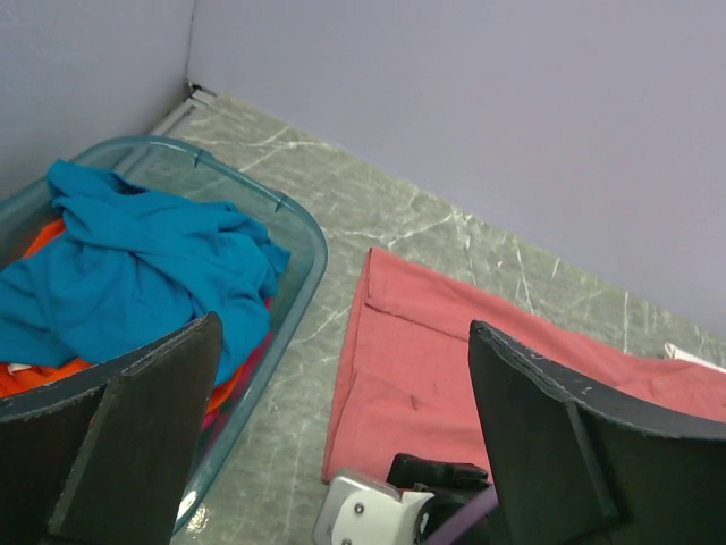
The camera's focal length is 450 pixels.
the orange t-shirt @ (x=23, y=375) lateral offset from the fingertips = Left 24.7 centimetres
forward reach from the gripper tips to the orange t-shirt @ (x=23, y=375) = 6.6 centimetres
